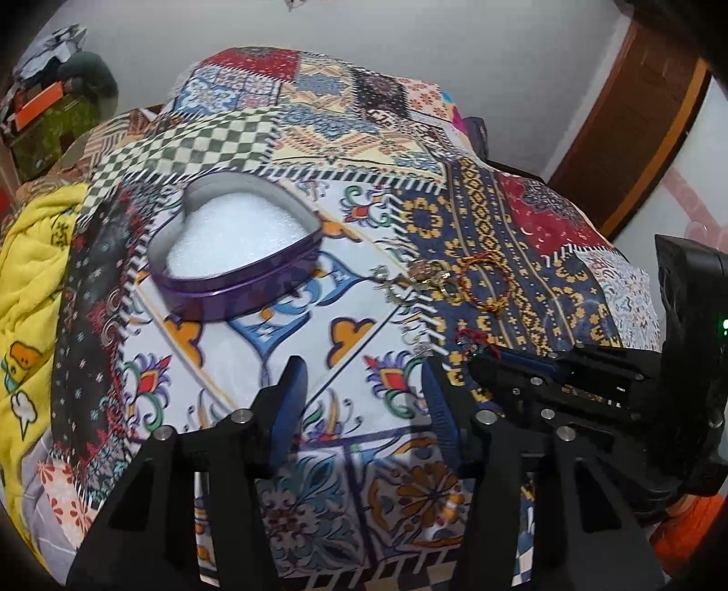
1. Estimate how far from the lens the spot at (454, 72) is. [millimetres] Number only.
1129
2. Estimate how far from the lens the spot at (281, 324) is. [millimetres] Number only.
142
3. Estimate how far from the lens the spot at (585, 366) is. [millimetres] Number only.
124
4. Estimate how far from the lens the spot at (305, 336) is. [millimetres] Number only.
142
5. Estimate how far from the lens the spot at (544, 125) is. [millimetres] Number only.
1416
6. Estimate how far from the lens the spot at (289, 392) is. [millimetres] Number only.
93
